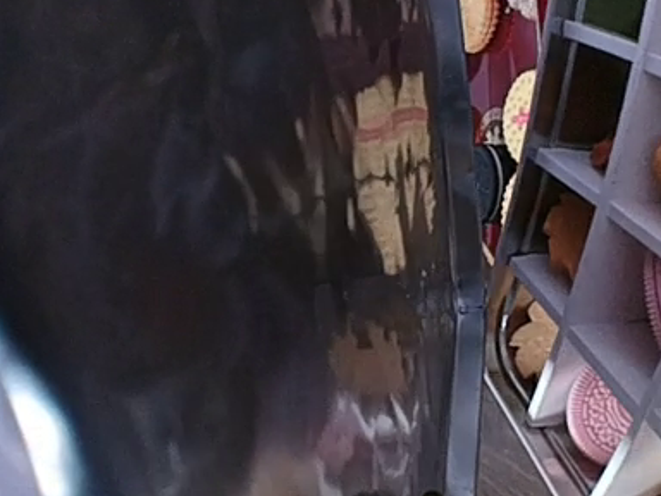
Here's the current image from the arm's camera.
depth of pixel x=582, y=86
(Unit: centimetres) Digits only.
Answer: 18.7
Compute the depth of pixel x=639, y=328 in camera coordinates. (Unit: centimetres) Digits only.
Answer: 17.4
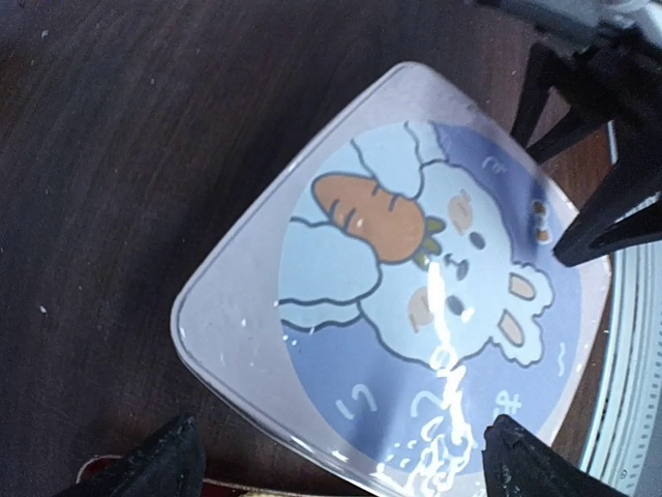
depth of pixel x=98, y=29
(Unit: centimetres) Digits only.
Answer: 18.4
Compute the depth of pixel x=309, y=467 in camera coordinates. (Unit: centimetres) Digits only.
Answer: 17.3
